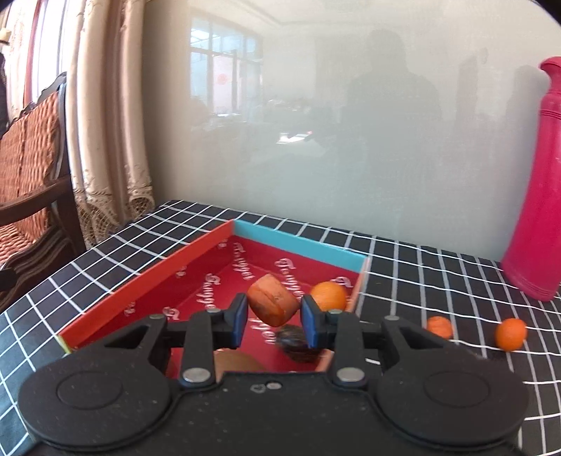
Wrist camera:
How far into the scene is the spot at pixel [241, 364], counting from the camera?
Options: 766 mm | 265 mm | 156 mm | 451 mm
156 mm
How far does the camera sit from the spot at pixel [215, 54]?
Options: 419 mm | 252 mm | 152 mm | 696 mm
419 mm
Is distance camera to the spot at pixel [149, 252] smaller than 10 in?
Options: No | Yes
No
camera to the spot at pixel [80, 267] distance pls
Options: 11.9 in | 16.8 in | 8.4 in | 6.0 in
11.9 in
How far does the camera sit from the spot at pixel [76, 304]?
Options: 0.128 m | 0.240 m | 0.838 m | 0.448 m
0.240 m
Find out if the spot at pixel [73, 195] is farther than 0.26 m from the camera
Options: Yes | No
Yes
